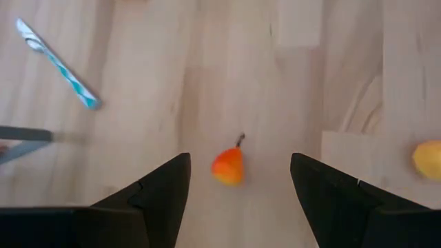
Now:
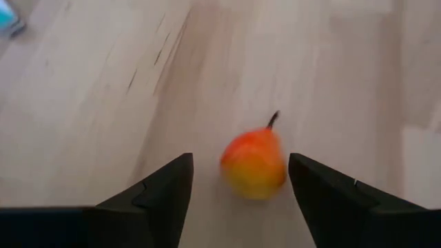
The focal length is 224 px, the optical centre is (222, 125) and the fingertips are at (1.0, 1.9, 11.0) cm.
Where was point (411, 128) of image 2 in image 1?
[327, 132]
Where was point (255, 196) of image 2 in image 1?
[231, 186]
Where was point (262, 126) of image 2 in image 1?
[233, 146]
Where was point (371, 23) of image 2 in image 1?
[304, 56]
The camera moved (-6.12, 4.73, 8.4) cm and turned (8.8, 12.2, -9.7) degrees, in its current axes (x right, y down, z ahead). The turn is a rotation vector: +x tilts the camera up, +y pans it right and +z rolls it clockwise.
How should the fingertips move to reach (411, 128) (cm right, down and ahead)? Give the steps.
Match in image 1: (327, 132)
Lens distortion: small
Corrected for the turn = (327, 132) rotated by (-8.8, -12.2, 9.7) degrees = (270, 178)
Disparity in x = 270 - 411 = -141 px
Pixels from centre = 270 - 222 = 48 px
Depth = (focal length × move right - pixels from centre × move ahead) / disparity = (224 × (-6.12) - 48 × 8.4) / (-141) = (-1370.88 - 403.2) / (-141) = -1774.08 / (-141) = 12.6 cm
Right of the camera ≈ 10.8 cm
Down from the camera ≈ 0.1 cm
Offset = (right, down, depth) - fingertips = (10.8, 0.1, 12.6) - (1.0, 1.9, 11.0) = (9.8, -1.8, 1.6) cm
Would closing now pinch that exact spot? no
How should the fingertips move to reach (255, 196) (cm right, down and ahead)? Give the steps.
Match in image 1: (231, 186)
Lens distortion: small
Corrected for the turn = (231, 186) rotated by (-8.8, -12.2, 9.7) degrees = (168, 223)
Disparity in x = 168 - 255 = -87 px
Pixels from centre = 168 - 222 = -54 px
Depth = (focal length × move right - pixels from centre × move ahead) / disparity = (224 × (-6.12) - (-54) × 8.4) / (-87) = (-1370.88 - (-453.6)) / (-87) = -917.28 / (-87) = 10.5 cm
Right of the camera = (x - centre x) × depth / focal length = (255 - 222) × 10.5 / 224 = 1.5 cm
Down from the camera = (y - centre y) × depth / focal length = (196 - 125) × 10.5 / 224 = 3.3 cm
Offset = (right, down, depth) - fingertips = (1.5, 3.3, 10.5) - (1.0, 1.9, 11.0) = (0.5, 1.4, -0.5) cm
Would closing now pinch that exact spot? maybe
